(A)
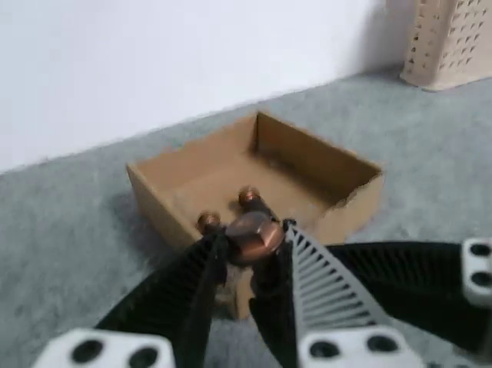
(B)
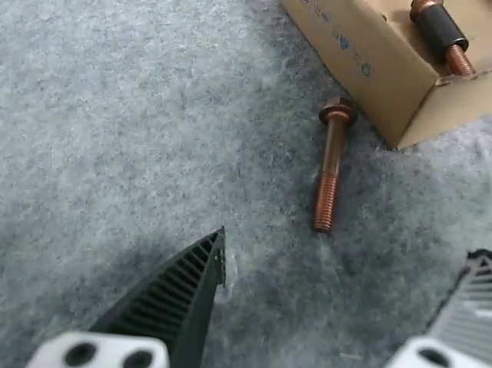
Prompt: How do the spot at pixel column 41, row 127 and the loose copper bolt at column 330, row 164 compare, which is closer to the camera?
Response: loose copper bolt at column 330, row 164

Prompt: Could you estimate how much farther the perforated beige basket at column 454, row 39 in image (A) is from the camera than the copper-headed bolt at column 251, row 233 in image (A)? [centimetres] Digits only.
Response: 37.8

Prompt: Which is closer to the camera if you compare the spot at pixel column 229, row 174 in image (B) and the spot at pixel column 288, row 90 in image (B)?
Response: spot at pixel column 229, row 174 in image (B)

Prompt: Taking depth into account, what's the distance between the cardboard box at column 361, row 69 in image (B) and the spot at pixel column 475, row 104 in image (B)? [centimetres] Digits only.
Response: 5.9

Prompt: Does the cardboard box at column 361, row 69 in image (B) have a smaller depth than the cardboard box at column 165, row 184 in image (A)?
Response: Yes

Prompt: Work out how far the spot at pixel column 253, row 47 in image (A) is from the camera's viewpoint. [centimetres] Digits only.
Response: 47.8

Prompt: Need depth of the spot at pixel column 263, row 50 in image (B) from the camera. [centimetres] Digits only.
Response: 23.6

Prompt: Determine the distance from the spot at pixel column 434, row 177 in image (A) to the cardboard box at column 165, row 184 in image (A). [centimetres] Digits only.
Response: 26.6

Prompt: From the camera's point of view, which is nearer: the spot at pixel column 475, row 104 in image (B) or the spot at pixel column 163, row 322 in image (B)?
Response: spot at pixel column 163, row 322 in image (B)

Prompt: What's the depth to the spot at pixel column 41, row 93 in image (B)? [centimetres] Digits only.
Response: 22.8

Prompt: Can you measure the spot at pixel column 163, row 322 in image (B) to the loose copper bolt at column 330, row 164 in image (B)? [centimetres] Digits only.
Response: 12.1

